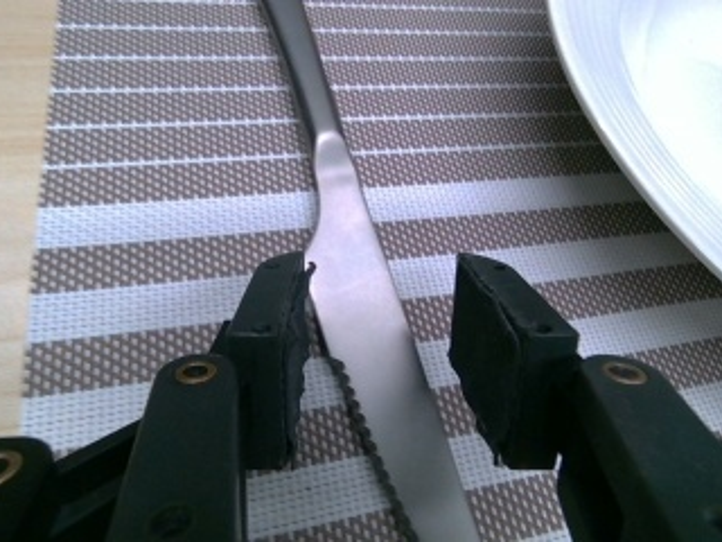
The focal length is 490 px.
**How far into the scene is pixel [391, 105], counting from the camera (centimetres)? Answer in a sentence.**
Relative to the camera, pixel [391, 105] sits at a depth of 15.2 cm.

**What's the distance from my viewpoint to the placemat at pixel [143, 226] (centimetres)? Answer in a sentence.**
The placemat at pixel [143, 226] has a depth from the camera of 11.7 cm.

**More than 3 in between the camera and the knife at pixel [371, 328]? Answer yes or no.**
Yes.

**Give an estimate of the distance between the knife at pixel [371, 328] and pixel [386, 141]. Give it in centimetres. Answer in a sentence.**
Between the knife at pixel [371, 328] and pixel [386, 141], the distance is 5.9 cm.

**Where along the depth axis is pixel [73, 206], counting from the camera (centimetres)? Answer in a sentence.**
The z-distance from the camera to pixel [73, 206] is 11.5 cm.

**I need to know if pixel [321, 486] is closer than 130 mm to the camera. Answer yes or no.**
Yes.

